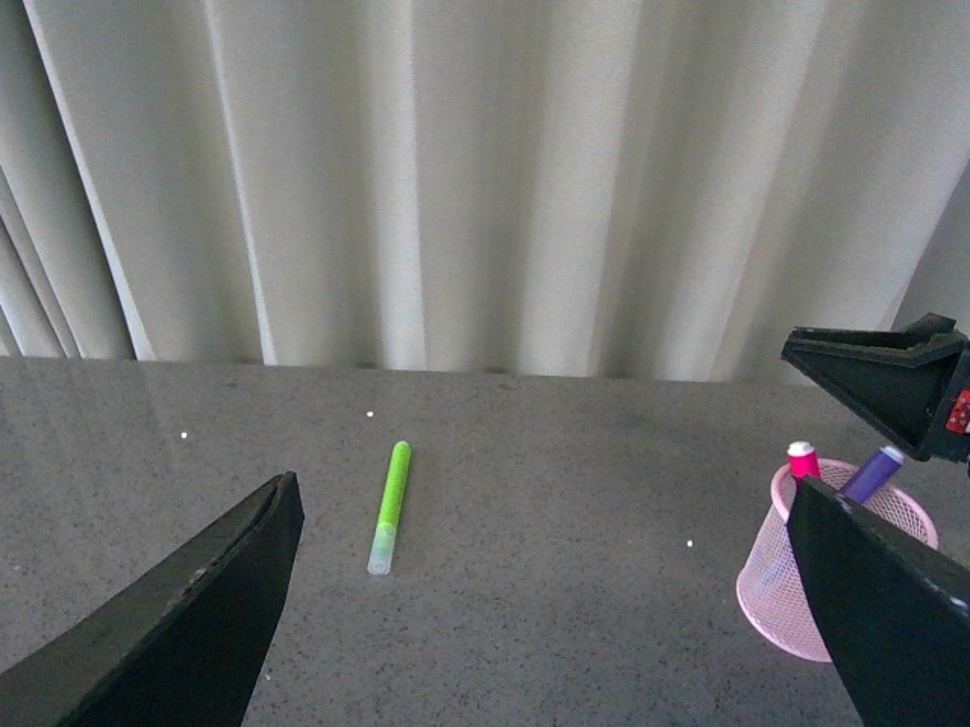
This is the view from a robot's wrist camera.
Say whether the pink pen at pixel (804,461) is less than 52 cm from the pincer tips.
yes
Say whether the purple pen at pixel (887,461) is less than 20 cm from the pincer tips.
no
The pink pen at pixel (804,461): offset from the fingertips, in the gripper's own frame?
18.3 cm right, 15.8 cm down, 20.8 cm forward
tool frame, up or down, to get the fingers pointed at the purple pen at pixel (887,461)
down
